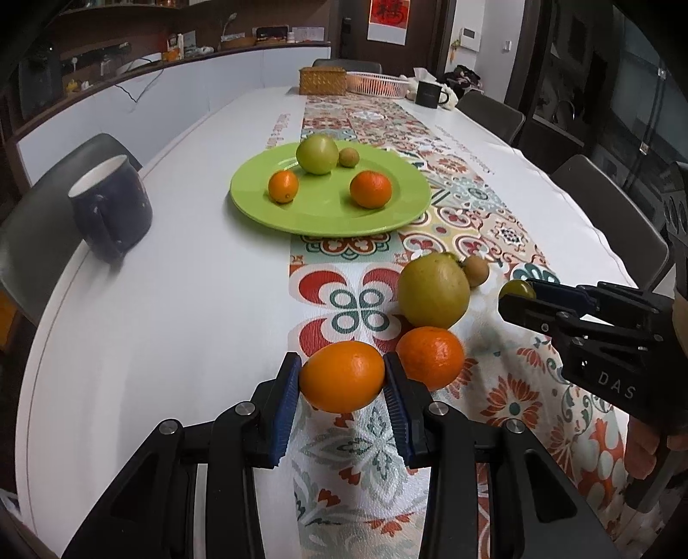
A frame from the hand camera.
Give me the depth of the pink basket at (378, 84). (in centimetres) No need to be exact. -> That's 70 centimetres.
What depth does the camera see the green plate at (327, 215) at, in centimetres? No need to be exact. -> It's about 24 centimetres away.
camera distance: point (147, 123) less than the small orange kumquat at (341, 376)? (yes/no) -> no
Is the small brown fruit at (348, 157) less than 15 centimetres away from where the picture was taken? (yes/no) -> no
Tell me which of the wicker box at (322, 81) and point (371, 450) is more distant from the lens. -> I think the wicker box at (322, 81).
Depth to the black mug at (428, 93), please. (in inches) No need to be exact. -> Its depth is about 27 inches.
